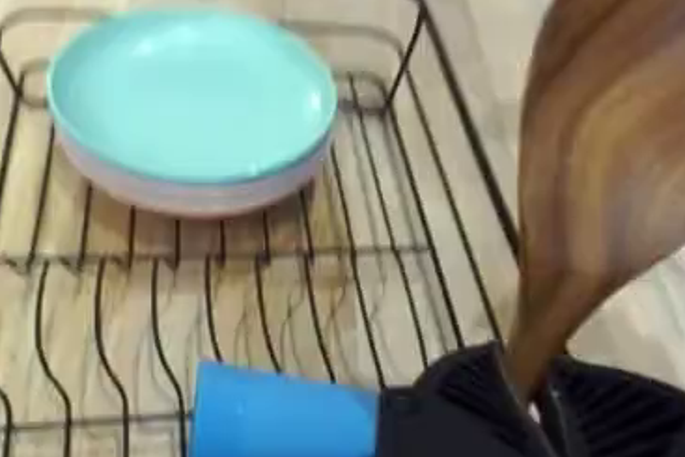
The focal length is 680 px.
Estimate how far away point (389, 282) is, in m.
0.446
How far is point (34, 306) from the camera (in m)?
0.391
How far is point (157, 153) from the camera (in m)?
0.410
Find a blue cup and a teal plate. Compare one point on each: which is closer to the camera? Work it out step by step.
Blue cup: pixel (282, 443), depth ≈ 27.4 cm
Teal plate: pixel (195, 97), depth ≈ 44.9 cm
Depths: 27.4 < 44.9
Answer: blue cup
